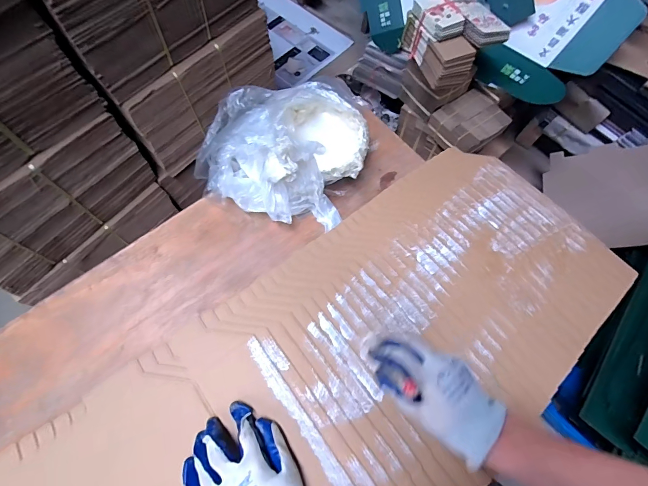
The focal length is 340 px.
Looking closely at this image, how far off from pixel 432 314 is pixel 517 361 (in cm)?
14.5

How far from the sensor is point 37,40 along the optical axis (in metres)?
0.646

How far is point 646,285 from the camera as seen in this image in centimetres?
108.1

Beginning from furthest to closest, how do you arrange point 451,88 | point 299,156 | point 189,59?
point 451,88 > point 189,59 > point 299,156

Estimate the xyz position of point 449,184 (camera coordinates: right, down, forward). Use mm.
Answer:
(248, -115, 667)

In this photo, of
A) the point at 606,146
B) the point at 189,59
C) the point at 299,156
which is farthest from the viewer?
the point at 606,146

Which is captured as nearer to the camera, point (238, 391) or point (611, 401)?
point (238, 391)

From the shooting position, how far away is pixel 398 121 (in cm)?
142.4

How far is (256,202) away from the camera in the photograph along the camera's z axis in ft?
1.982

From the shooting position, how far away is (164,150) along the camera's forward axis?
3.360 feet

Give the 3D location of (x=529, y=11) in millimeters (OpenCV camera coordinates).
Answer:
(682, -769, 1124)

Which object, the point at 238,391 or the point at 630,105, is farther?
the point at 630,105

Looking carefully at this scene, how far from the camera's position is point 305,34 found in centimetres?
195.8

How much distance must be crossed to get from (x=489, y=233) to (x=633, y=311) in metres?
0.790

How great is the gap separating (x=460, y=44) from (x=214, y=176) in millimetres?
879

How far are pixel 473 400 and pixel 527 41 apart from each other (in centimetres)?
131.2

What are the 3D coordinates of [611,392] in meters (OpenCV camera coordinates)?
(0.809, 0.420, 0.953)

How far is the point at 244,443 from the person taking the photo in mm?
400

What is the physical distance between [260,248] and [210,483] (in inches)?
13.90

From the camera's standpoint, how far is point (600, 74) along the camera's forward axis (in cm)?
125.4

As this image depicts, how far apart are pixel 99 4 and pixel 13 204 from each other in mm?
491

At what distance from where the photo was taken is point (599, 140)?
1374 mm

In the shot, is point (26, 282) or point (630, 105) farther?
point (630, 105)
